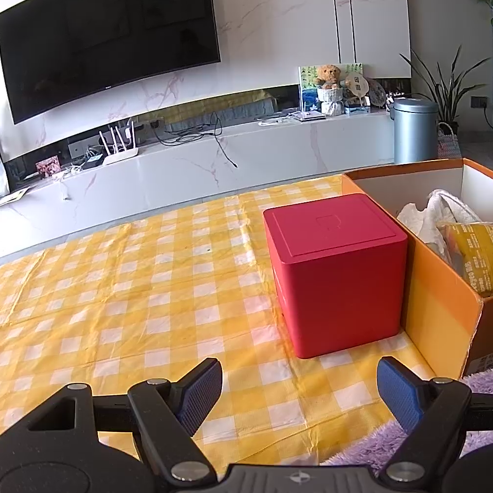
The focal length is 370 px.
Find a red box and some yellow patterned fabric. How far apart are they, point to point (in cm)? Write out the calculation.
Red box: at (337, 252), depth ≈ 31.0 cm
Yellow patterned fabric: at (119, 307), depth ≈ 46.3 cm
Offset across the image ≈ 28.8 cm
Depth offset = 46.3 − 31.0 = 15.3 cm
Total distance = √(offset across the image² + depth offset²) = √(28.8² + 15.3²) = 32.6 cm
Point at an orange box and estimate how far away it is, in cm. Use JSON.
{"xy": [462, 331], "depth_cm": 27.4}
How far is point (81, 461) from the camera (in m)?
0.056
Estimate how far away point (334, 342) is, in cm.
36.4
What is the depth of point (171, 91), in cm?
171.5
